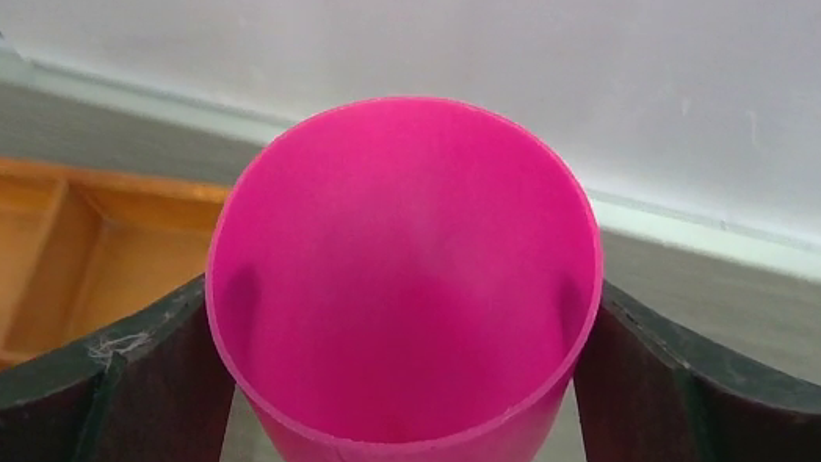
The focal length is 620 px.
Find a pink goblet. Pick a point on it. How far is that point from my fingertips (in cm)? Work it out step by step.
Where the fingertips would meet: pixel (403, 282), depth ≈ 14.9 cm
Pink goblet: pixel (406, 268), depth ≈ 16.3 cm
Forward = object depth - fingertip depth = 16.3 - 14.9 = 1.4 cm
Right of the fingertips ≈ 0.1 cm
Down from the fingertips ≈ -0.2 cm
Straight-line distance = √(forward² + right² + down²) = √(1.4² + 0.1² + (-0.2)²) = 1.4 cm
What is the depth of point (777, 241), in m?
0.34
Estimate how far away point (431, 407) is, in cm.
17.7
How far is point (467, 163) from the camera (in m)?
0.14
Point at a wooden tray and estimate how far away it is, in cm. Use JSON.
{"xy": [33, 256], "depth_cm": 27.0}
